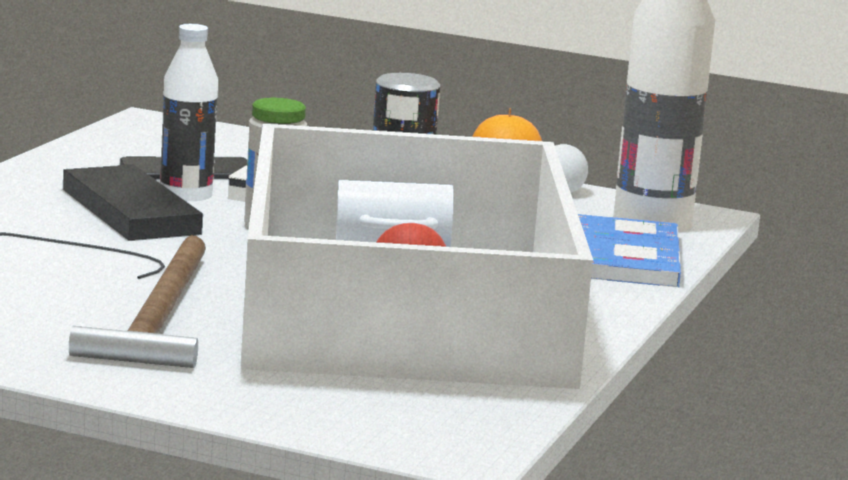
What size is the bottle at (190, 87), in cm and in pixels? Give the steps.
Physical size ≈ 19.1 cm
Edge pixels: (185, 200), (193, 24)
Size in pixels = √((193 - 185)² + (200 - 24)²) = 176 px
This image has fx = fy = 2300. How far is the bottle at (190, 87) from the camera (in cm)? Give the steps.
Depth = focal length · physical size / size in pixels = 2300 · 19.1 / 176 = 249.6 cm
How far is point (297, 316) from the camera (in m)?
2.006
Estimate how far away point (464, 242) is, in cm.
239.9
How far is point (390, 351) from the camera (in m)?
2.019
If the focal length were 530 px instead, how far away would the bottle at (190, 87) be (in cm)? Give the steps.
Depth = focal length · physical size / size in pixels = 530 · 19.1 / 176 = 57.5 cm
